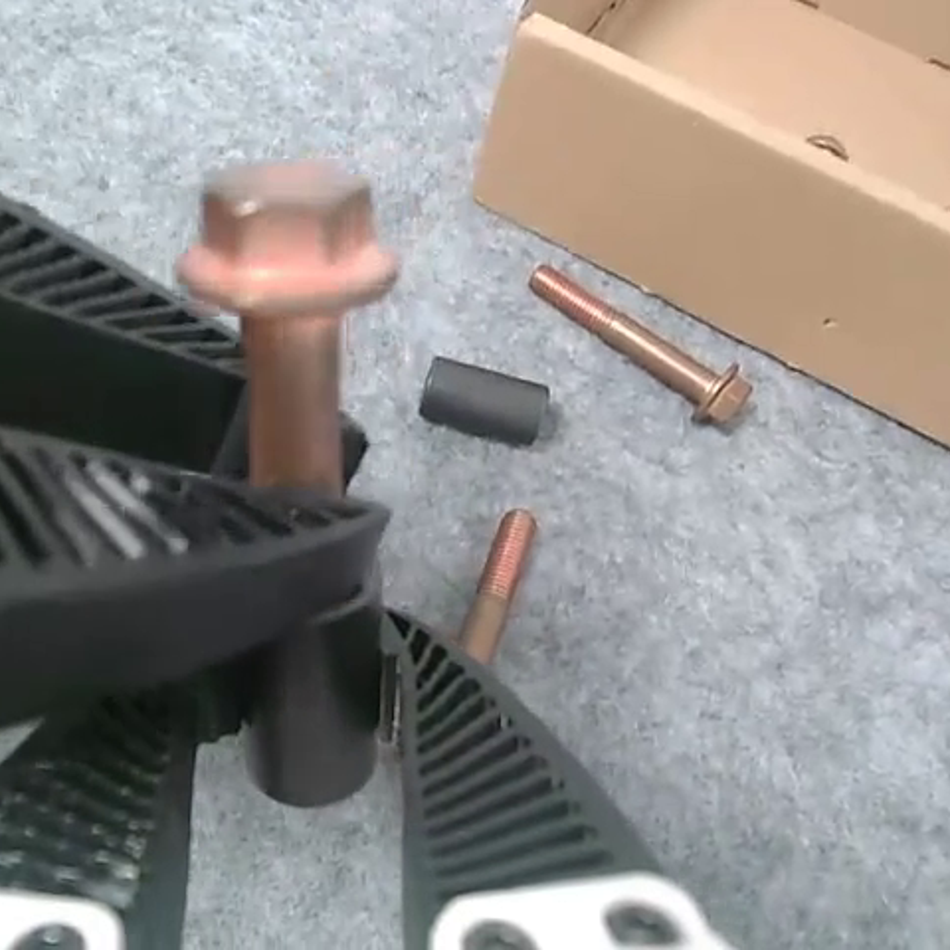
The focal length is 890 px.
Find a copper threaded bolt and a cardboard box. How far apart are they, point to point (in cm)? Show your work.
Copper threaded bolt: at (717, 394), depth ≈ 26.1 cm
Cardboard box: at (652, 127), depth ≈ 24.6 cm
Offset in the image plane ≈ 7.6 cm
Depth offset = 26.1 - 24.6 = 1.5 cm
Total distance = sqrt(offset in the image plane^2 + depth offset^2) = sqrt(7.6^2 + 1.5^2) = 7.7 cm
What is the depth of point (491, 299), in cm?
28.4
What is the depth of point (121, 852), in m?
0.084
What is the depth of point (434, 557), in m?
0.242
